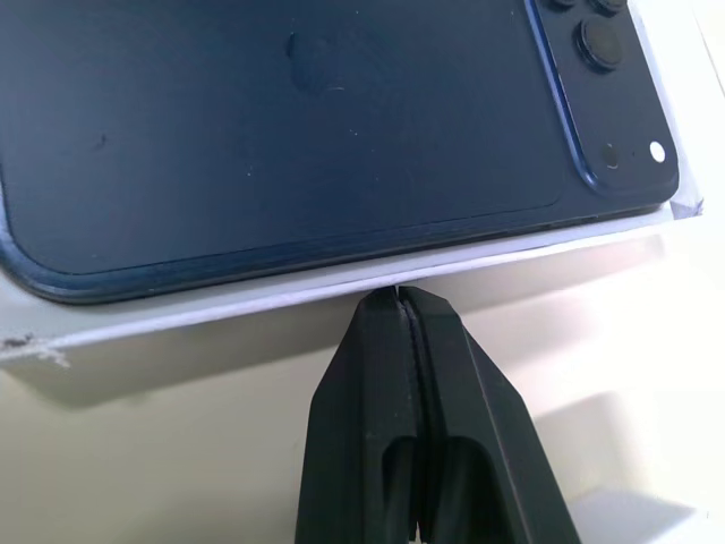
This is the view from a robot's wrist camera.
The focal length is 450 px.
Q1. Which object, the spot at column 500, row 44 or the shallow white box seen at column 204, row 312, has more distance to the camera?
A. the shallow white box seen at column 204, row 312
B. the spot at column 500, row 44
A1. B

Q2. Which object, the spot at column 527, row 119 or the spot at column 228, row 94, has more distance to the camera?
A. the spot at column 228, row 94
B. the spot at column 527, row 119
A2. B

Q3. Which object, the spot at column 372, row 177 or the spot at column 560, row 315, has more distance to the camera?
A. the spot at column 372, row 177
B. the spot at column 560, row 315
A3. B

